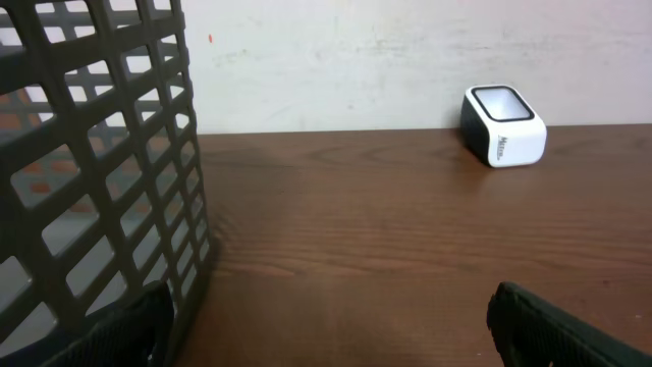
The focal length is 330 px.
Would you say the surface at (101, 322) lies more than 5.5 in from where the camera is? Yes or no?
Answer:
No
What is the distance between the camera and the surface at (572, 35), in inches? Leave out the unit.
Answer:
20.3
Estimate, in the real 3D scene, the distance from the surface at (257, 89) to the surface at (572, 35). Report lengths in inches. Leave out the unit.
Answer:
20.4
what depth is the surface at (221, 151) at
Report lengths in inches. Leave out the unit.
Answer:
21.7
